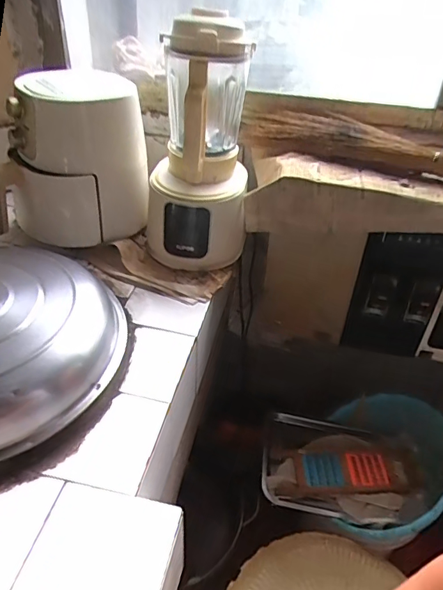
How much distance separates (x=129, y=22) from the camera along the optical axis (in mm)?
2434

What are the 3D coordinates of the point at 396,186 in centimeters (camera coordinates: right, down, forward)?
(32.7, -20.2, 85.8)

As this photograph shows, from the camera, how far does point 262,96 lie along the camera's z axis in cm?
103.9

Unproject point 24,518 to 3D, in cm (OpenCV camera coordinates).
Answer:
(-23.4, 26.5, 53.9)

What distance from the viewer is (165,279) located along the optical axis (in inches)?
35.61

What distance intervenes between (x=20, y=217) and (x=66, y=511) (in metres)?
0.656

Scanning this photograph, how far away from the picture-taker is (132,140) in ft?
3.220

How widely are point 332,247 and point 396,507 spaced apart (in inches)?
24.05

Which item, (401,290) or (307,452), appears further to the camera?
(307,452)

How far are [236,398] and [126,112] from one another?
0.933m

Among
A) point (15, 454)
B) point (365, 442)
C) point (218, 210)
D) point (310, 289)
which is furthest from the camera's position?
point (365, 442)

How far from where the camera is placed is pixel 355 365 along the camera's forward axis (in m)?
1.409

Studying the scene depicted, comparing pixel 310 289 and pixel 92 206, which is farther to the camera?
pixel 310 289

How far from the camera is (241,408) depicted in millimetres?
1501

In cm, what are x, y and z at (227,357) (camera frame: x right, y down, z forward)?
(1.8, 19.4, 143.2)

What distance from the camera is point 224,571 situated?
1.030 meters

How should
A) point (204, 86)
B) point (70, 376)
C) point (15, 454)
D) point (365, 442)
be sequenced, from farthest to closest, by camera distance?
point (365, 442)
point (204, 86)
point (70, 376)
point (15, 454)

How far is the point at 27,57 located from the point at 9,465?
3.214 feet

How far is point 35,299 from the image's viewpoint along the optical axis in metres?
0.706

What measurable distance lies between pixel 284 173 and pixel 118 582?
739mm

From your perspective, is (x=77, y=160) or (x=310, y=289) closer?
(x=77, y=160)

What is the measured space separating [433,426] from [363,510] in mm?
258

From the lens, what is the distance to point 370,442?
1.156 meters
